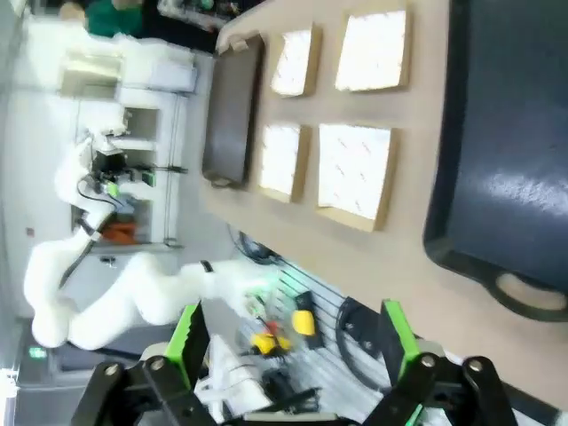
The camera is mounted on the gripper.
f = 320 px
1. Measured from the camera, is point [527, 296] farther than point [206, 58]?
no
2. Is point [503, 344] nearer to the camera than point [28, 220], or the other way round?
That would be point [503, 344].
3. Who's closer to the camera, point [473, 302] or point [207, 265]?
point [473, 302]
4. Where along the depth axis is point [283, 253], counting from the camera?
The depth is 63.4 cm.
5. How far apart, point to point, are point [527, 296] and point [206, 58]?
394.5 cm or so.
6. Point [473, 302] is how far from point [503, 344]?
Around 6.3 cm, point to point.
